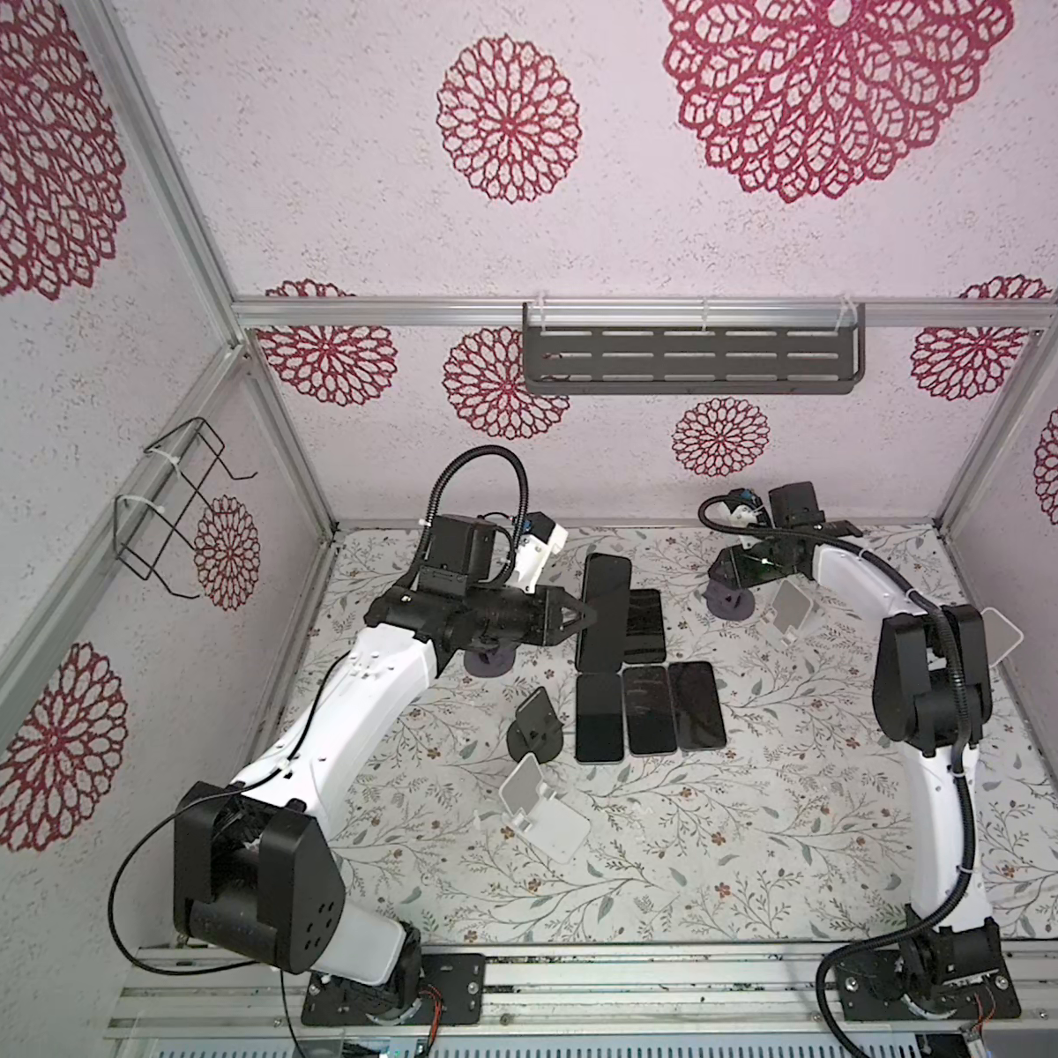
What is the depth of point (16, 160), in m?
0.62
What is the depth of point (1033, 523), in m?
1.03
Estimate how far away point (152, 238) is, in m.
0.84
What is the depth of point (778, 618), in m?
1.07
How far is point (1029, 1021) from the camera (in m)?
0.74
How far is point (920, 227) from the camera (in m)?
0.88
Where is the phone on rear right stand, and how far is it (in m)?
(645, 689), 1.007 m
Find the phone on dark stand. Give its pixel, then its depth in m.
(599, 693), 0.997 m
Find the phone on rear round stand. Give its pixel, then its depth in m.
(695, 689), 1.014 m
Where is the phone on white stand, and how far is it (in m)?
(639, 610), 1.103 m
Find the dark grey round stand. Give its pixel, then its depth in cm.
(538, 730), 91.2 cm
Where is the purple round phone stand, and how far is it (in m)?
(488, 663), 1.009 m
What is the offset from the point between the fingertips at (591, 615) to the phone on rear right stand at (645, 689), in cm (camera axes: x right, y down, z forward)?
7.8, 12.3, 20.9
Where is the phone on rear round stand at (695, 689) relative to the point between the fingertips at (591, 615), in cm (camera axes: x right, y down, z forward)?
15.5, 12.3, 21.6
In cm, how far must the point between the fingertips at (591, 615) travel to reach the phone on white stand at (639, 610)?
31.4
